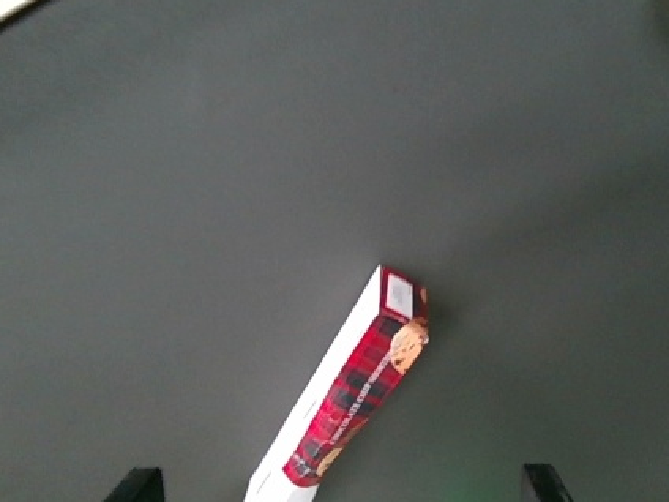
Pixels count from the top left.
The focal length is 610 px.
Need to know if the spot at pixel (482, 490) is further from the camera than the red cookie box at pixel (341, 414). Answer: yes
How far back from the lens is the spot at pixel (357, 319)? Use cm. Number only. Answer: 44.9
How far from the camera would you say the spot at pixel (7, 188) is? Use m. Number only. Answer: 0.461
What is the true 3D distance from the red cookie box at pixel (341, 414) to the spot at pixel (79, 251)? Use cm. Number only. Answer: 23.3
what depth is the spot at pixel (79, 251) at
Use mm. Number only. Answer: 477
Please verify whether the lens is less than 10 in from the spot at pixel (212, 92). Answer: no
